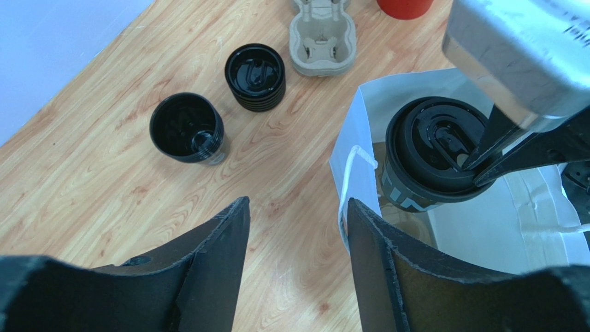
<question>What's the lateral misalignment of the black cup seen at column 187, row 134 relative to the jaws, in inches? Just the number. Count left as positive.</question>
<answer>6.8</answer>
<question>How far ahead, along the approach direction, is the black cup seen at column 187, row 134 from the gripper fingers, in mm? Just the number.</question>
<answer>250</answer>
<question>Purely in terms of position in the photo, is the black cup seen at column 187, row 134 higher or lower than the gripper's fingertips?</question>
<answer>higher</answer>
